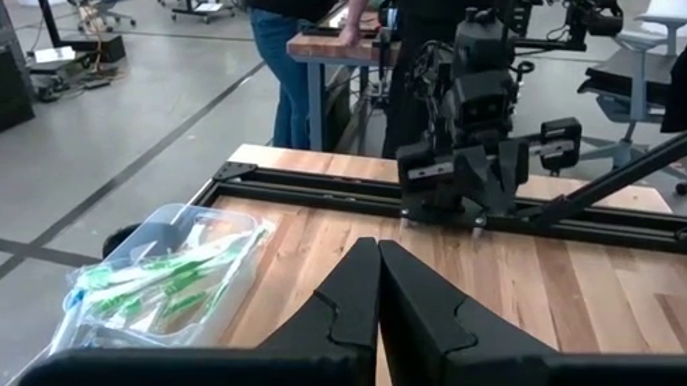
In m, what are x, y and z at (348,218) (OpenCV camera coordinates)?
(0.008, 0.041, 0.695)

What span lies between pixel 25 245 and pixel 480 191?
2.249 m

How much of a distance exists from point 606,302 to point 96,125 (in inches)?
133.23

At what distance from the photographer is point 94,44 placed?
4.101 meters

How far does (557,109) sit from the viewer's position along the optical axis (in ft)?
10.696

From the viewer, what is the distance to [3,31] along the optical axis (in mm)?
3122

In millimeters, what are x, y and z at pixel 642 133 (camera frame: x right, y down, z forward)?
(1907, -380, 2795)

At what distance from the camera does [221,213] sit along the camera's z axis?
571 millimetres

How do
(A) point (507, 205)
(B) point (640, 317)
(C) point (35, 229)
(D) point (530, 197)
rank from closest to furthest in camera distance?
1. (A) point (507, 205)
2. (B) point (640, 317)
3. (D) point (530, 197)
4. (C) point (35, 229)

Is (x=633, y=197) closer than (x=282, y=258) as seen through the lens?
No

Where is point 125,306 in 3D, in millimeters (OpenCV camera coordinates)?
(-211, 110, 420)

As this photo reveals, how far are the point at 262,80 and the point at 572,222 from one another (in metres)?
3.605

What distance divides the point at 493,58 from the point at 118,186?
95.66 inches

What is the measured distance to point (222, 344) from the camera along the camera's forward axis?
1.607 ft

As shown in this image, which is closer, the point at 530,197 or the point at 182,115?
the point at 530,197

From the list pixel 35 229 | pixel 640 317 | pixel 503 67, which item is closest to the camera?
pixel 503 67

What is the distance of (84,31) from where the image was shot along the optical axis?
4337 mm

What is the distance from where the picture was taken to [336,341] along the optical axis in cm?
6.0

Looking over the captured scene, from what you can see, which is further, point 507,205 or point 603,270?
point 603,270

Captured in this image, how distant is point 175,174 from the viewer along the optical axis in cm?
255.1

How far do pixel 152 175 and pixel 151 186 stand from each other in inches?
4.95

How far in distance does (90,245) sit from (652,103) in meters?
2.747

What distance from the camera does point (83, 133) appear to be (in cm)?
301.6
